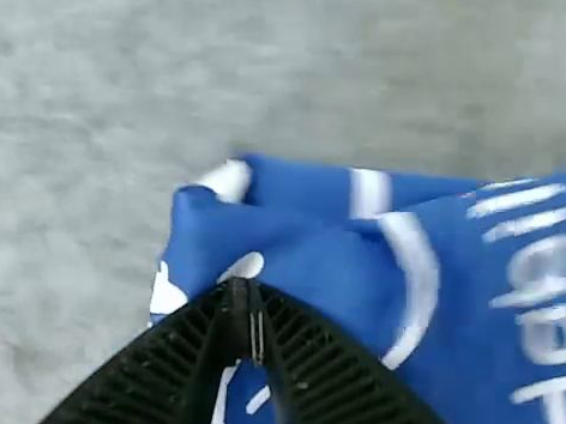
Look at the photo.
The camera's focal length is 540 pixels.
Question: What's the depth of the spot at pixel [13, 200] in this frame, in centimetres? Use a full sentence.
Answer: The range from the camera to the spot at pixel [13, 200] is 12.4 cm.

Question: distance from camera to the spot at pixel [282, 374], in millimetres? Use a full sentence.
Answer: The spot at pixel [282, 374] lies at roughly 98 mm from the camera.

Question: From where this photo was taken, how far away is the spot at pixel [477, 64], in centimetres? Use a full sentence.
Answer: From the lens, the spot at pixel [477, 64] is about 13.7 cm away.

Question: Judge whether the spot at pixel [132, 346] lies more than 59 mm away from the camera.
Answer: yes

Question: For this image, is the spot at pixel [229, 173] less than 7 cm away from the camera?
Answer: no

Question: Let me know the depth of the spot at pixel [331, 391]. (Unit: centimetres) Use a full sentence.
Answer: From the lens, the spot at pixel [331, 391] is about 9.3 cm away.

